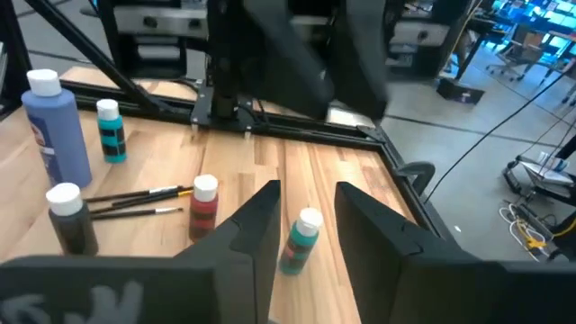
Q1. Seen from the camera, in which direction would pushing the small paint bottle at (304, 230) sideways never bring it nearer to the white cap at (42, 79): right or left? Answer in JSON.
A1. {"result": "right"}

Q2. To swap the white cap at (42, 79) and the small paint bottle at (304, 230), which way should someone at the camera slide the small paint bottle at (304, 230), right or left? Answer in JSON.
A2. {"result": "left"}

